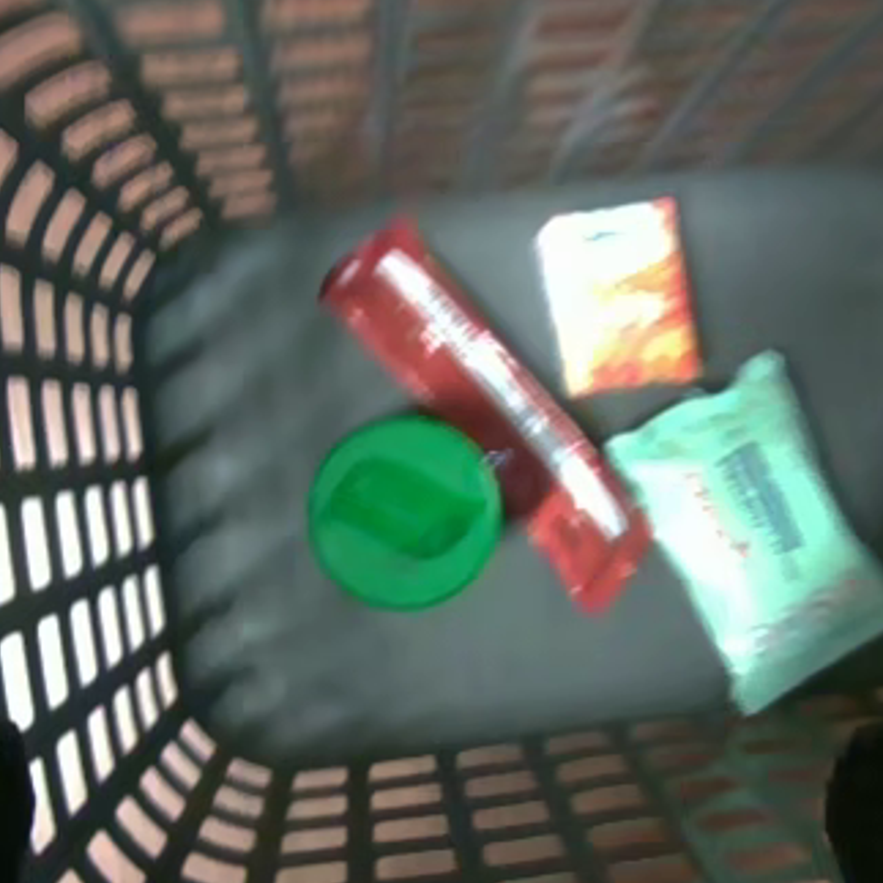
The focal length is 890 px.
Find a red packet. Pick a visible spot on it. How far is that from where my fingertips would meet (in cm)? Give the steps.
Where the fingertips would meet: pixel (415, 774), depth ~ 9.5 cm
Red packet: pixel (392, 291), depth ~ 36.2 cm
Forward = object depth - fingertip depth = 36.2 - 9.5 = 26.7 cm
Right of the fingertips ~ -1.2 cm
Down from the fingertips ~ -10.2 cm
Straight-line distance = sqrt(forward**2 + right**2 + down**2) = sqrt(26.7**2 + (-1.2)**2 + (-10.2)**2) = 28.6 cm
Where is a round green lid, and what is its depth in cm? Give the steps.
Pixel: (403, 490)
Edges: (405, 416), (405, 608)
Apparent size = 608 - 416 = 192 px
Physical size ~ 6.4 cm
Distance = focal length * physical size / apparent size = 890 * 6.4 / 192 = 29.7 cm
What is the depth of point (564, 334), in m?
0.368
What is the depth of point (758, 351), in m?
0.388
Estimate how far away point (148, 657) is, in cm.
33.7
